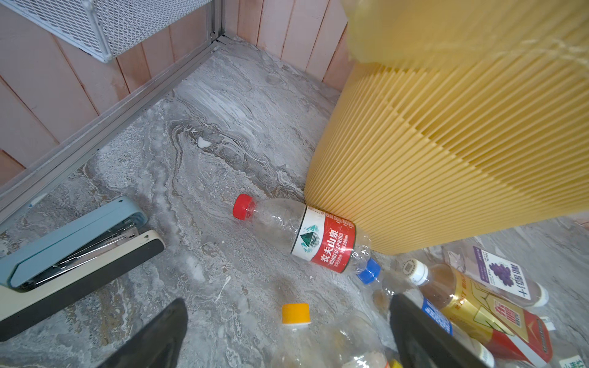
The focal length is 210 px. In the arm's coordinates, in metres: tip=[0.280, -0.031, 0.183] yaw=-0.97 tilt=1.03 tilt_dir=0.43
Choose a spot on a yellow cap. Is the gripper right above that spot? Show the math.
Yellow cap: pixel (296, 313)
Spot straight below the gripper: (244, 318)
Gap right in the image ≈ 0.048 m
Gap up in the image ≈ 0.002 m
Image right, in the arm's axes = (cos(yaw), sin(yaw)) = (cos(-0.97), sin(-0.97)) = (0.565, -0.825)
Image up, in the arm's axes = (-sin(yaw), cos(yaw)) = (0.825, 0.565)
Move = gap right · image right + gap up · image up = 0.048 · (0.565, -0.825) + 0.002 · (0.825, 0.565) = (0.029, -0.038) m
Goal = tip + move = (0.280, -0.031) + (0.029, -0.038) = (0.309, -0.069) m
Length of the move = √(0.029² + (-0.038)²) = 0.048 m
Lined up (within 0.02 m)? 0.048 ≥ 0.02, so no
